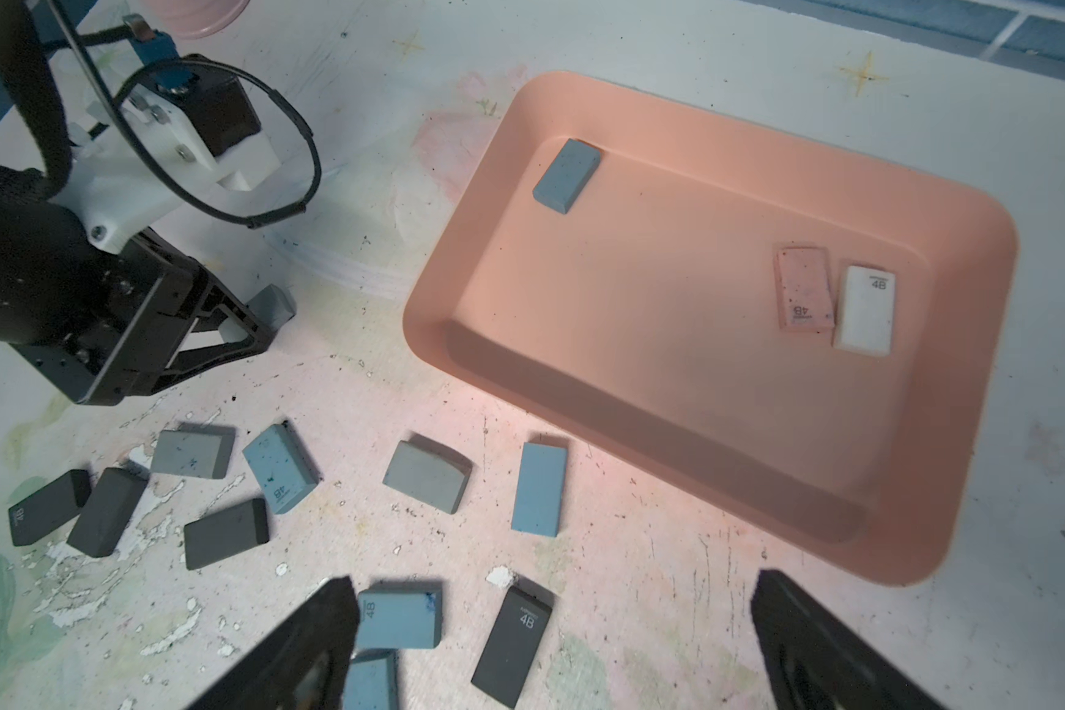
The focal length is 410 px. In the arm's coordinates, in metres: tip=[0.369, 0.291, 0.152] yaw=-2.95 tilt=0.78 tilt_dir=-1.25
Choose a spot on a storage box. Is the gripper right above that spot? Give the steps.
Storage box: at (651, 357)
Going straight down, the gripper lands at: (577, 535)
Gap right in the image ≈ 0.047 m
Gap up in the image ≈ 0.093 m
Image right, in the arm's axes = (cos(yaw), sin(yaw)) = (cos(-2.95), sin(-2.95)) = (-0.982, -0.190)
Image up, in the arm's axes = (-sin(yaw), cos(yaw)) = (0.190, -0.982)
Move = gap right · image right + gap up · image up = 0.047 · (-0.982, -0.190) + 0.093 · (0.190, -0.982) = (-0.028, -0.100) m
Target = tip + move = (0.369, 0.291) + (-0.028, -0.100) = (0.341, 0.191) m
Length of the move = √((-0.028)² + (-0.100)²) = 0.104 m
Lined up (within 0.02 m)? 0.104 ≥ 0.02, so no
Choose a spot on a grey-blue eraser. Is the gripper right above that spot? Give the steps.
Grey-blue eraser: at (567, 177)
Going straight down, the gripper lands at: (577, 535)
Gap right in the image ≈ -0.002 m
Gap up in the image ≈ 0.207 m
Image right, in the arm's axes = (cos(yaw), sin(yaw)) = (cos(-2.95), sin(-2.95)) = (-0.982, -0.190)
Image up, in the arm's axes = (-sin(yaw), cos(yaw)) = (0.190, -0.982)
Move = gap right · image right + gap up · image up = -0.002 · (-0.982, -0.190) + 0.207 · (0.190, -0.982) = (0.041, -0.203) m
Target = tip + move = (0.369, 0.291) + (0.041, -0.203) = (0.410, 0.088) m
Length of the move = √(0.041² + (-0.203)²) = 0.207 m
Lined up (within 0.02 m)? 0.207 ≥ 0.02, so no
